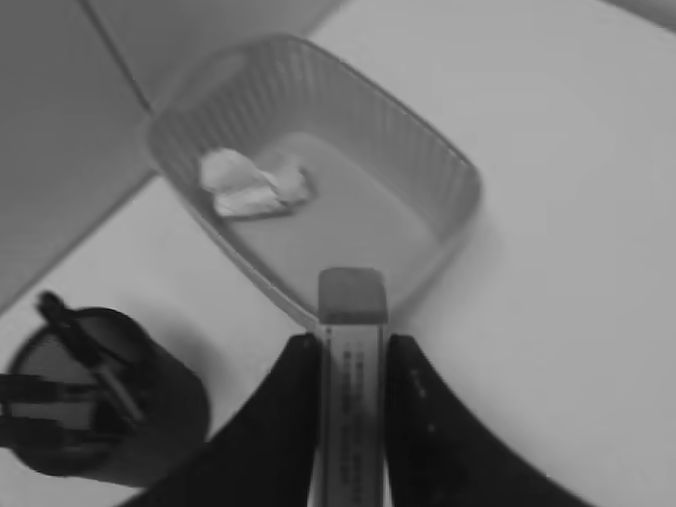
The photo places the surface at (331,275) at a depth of 5.0 inches.
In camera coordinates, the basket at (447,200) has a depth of 14.9 inches.
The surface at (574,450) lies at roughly 13.4 inches from the camera.
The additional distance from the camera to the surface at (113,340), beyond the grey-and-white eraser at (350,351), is 6.8 inches.
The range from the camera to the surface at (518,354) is 14.5 inches.
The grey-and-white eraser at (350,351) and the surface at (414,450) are 1.5 inches apart.
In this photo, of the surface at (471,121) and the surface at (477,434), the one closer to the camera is the surface at (477,434).
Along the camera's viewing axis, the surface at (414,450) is 3.3 inches out.
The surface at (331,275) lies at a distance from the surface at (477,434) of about 2.2 inches.
